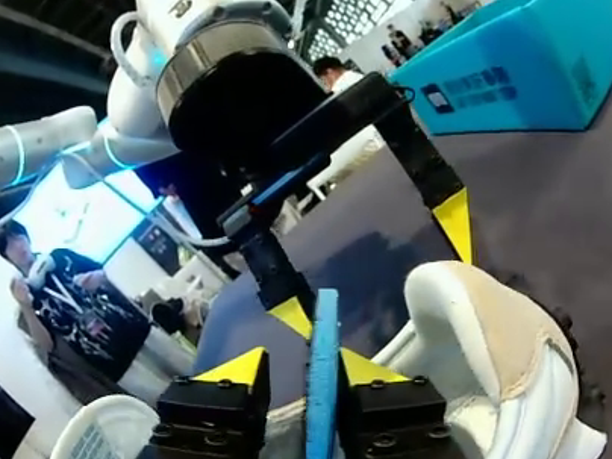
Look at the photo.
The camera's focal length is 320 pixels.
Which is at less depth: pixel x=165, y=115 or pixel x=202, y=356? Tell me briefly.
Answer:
Should be pixel x=165, y=115.
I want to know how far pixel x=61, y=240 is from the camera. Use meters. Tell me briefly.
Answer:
Looks like 1.457 metres.
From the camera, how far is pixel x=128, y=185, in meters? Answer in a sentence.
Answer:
Its depth is about 1.602 metres.
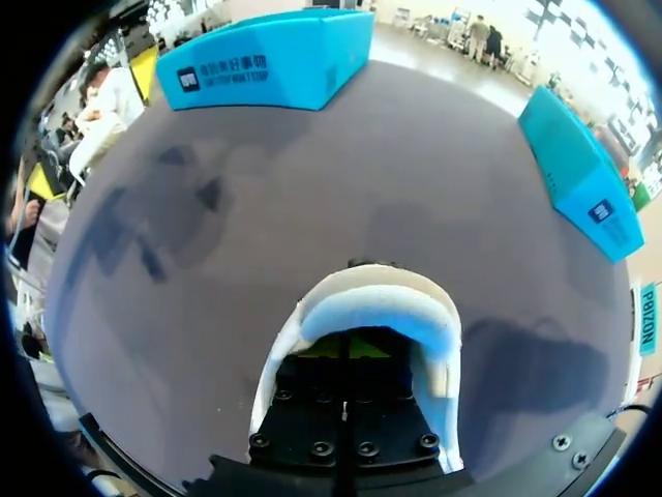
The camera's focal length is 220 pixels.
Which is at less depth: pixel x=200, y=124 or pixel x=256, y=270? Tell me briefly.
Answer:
Should be pixel x=256, y=270.
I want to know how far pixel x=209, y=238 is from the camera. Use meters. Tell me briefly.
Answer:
Looks like 0.180 metres.
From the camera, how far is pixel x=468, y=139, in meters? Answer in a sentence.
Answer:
Its depth is about 0.267 metres.
